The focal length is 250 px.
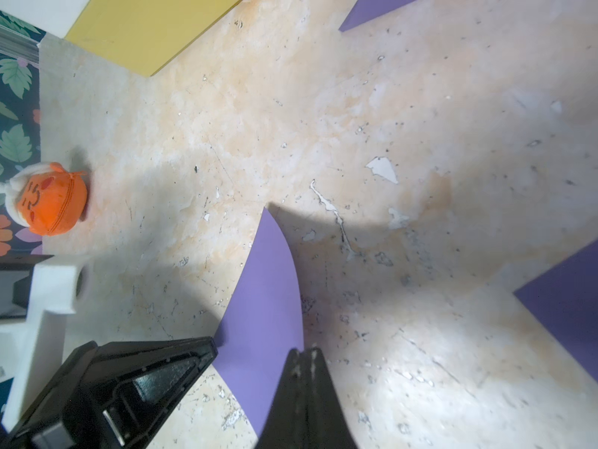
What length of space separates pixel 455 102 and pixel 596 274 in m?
0.093

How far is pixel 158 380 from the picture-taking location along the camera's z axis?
0.175 meters

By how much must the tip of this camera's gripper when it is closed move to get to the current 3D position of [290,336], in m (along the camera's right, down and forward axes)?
(-0.005, 0.021, 0.073)

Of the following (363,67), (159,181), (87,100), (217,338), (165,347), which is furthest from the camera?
(87,100)

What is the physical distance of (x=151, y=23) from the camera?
218mm

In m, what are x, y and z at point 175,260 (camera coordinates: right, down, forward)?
(-0.127, 0.035, 0.261)

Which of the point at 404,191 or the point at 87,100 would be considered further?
the point at 87,100

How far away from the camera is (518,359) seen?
11.9 centimetres

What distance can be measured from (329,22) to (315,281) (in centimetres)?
16.6

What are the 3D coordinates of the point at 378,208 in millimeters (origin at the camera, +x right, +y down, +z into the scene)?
(48, -9, 152)

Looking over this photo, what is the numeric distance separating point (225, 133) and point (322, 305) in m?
0.160

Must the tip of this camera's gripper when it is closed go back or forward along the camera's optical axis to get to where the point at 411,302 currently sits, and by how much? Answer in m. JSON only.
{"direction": "forward", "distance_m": 0.047}

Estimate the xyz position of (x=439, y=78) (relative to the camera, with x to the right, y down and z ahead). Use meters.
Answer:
(0.077, -0.074, 0.135)

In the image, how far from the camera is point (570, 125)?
0.109 meters

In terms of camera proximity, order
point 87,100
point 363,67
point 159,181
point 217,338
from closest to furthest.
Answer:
point 363,67, point 217,338, point 159,181, point 87,100

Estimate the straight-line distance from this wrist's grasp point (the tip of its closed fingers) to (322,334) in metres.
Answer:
0.079

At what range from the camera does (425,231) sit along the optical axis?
139 mm

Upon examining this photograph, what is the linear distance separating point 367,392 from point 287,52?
8.86 inches

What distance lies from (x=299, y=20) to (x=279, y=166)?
10.1cm

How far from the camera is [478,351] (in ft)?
0.416

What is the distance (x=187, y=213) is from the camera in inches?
9.87

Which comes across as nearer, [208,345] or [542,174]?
[542,174]

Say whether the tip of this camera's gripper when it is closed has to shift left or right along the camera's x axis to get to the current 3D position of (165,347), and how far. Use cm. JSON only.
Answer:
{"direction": "left", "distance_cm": 9.7}

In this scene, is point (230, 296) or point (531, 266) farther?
point (230, 296)

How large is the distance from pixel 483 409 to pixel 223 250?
19.5cm

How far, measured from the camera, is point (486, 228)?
0.125 m

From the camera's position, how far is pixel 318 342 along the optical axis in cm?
17.3
